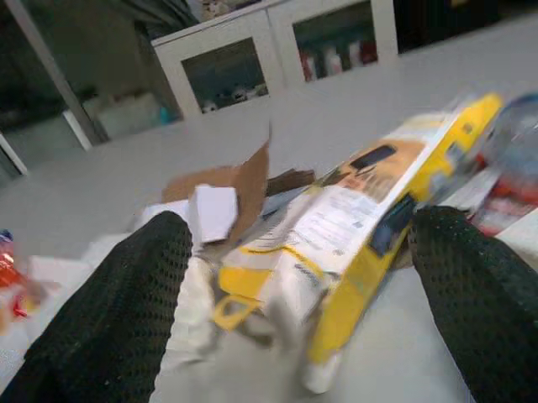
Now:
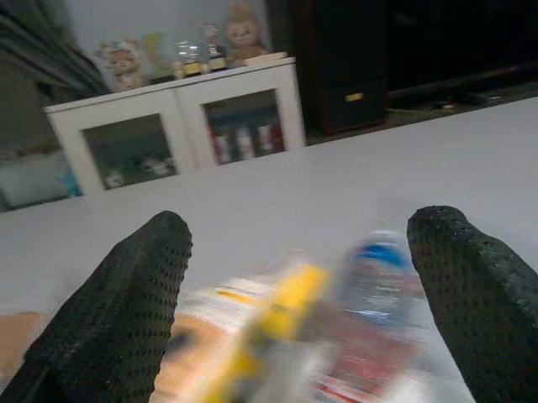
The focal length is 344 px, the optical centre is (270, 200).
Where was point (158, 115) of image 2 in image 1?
[251, 39]
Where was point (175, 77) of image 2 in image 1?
[260, 0]
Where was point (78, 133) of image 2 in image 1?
[179, 64]
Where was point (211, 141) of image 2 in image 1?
[301, 63]
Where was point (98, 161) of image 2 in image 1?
[198, 91]
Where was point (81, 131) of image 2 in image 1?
[182, 61]
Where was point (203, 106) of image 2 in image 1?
[293, 25]
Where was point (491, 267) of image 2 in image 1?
on the gripper
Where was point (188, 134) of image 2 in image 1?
[279, 57]
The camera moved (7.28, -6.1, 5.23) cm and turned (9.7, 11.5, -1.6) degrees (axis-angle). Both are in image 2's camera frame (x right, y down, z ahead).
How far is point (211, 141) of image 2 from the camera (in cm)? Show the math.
In image 1: (301, 63)
Lens distortion: small
With the camera's turn undone = (301, 63) rotated by (-9.7, -11.5, 1.6) degrees = (235, 127)
Shift in x = 235 − 211 = 24 px
Pixels from centre = 235 − 270 = -35 px
Depth = (focal length × move right − pixels from centre × move ahead) / shift = (344 × 7.28 − (-35) × 5.23) / 24 = (2504.32 − (-183.05)) / 24 = 2687.37 / 24 = 112.0 cm
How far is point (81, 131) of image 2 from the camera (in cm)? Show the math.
In image 1: (182, 61)
Lens distortion: small
With the camera's turn undone = (182, 61) rotated by (-9.7, -11.5, 1.6) degrees = (114, 114)
Shift in x = 114 − 81 = 33 px
Pixels from centre = 114 − 270 = -156 px
Depth = (focal length × move right − pixels from centre × move ahead) / shift = (344 × 7.28 − (-156) × 5.23) / 33 = (2504.32 − (-815.88)) / 33 = 3320.2 / 33 = 100.6 cm
